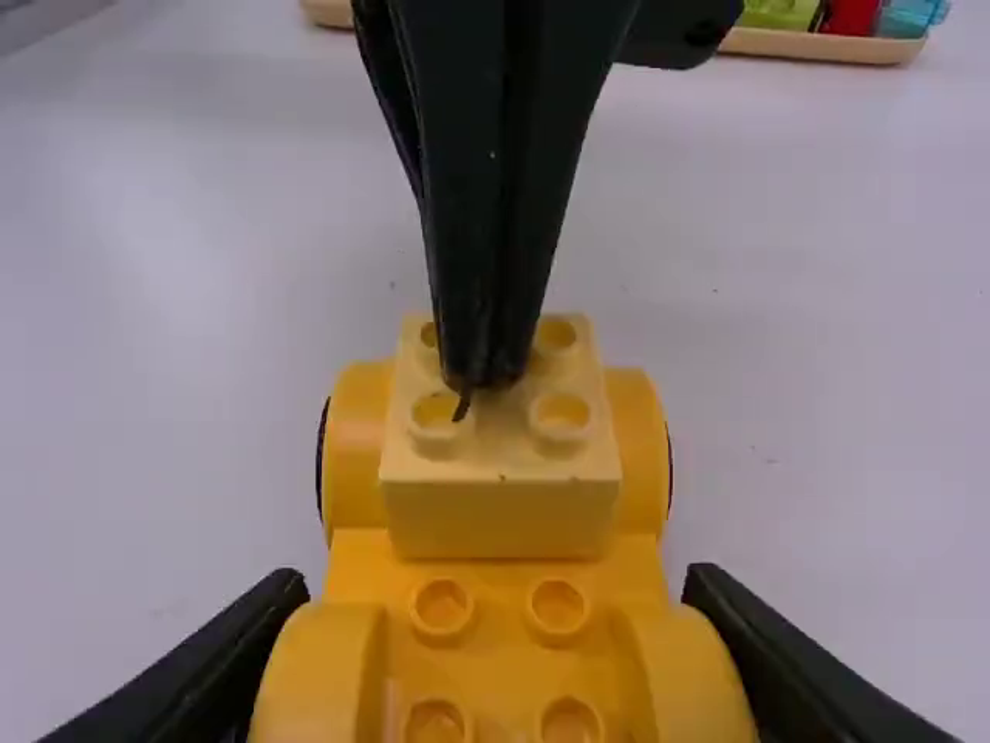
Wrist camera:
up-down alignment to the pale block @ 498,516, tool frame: Up by 2 cm
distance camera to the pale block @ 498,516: 9 cm
